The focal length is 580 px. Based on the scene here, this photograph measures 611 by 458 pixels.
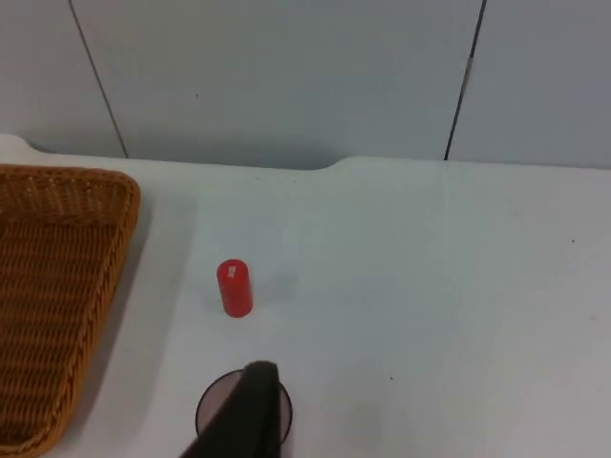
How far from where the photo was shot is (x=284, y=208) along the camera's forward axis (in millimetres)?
665

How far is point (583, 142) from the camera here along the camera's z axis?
0.664 meters

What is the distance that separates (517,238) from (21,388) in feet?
1.679

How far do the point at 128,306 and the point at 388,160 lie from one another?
34.7 cm

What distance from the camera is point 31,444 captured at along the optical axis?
0.436 metres

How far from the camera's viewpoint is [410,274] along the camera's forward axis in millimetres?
604

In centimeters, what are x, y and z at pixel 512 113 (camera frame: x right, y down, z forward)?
(22.6, -14.5, 63.9)

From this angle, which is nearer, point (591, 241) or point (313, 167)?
point (591, 241)

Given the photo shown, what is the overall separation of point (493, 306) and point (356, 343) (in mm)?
142

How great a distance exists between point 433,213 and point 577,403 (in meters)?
0.243

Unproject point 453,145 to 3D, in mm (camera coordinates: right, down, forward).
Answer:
(176, -118, 686)

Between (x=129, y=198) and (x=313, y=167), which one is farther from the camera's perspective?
(x=313, y=167)

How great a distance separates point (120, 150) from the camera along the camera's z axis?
75.1 centimetres

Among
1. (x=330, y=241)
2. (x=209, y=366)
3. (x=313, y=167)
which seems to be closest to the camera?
(x=209, y=366)

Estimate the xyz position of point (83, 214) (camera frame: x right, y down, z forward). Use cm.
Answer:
(-23.9, -3.4, 63.3)

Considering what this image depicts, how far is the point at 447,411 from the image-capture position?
51.3cm

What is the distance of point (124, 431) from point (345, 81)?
410 mm

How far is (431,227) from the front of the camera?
0.643m

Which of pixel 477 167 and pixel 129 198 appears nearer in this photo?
pixel 129 198

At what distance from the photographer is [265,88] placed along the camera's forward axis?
64.5 cm

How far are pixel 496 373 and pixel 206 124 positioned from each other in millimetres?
427

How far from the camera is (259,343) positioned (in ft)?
1.827

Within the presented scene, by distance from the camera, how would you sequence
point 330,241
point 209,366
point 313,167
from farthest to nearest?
point 313,167
point 330,241
point 209,366
